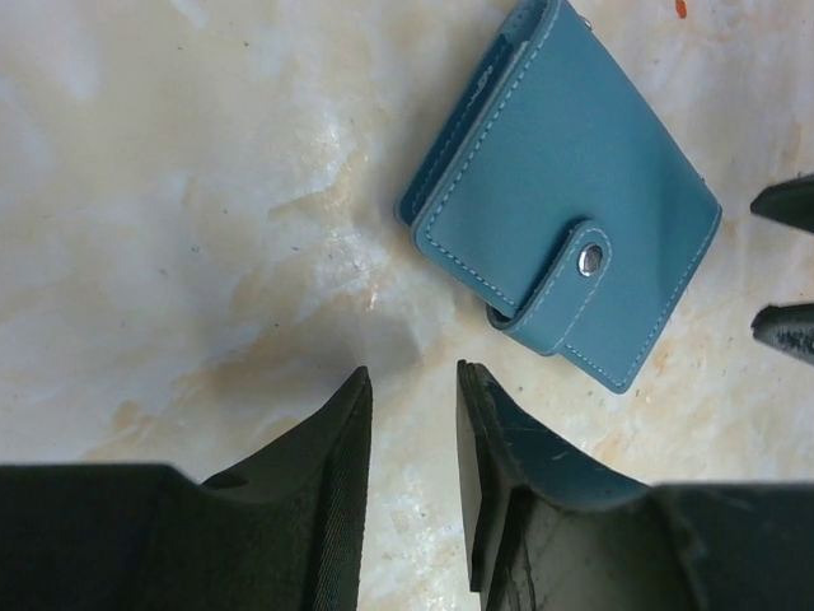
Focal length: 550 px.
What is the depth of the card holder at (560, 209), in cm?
15.6
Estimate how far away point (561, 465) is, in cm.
8.2
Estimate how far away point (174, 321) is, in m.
0.12
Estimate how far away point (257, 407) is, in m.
0.14
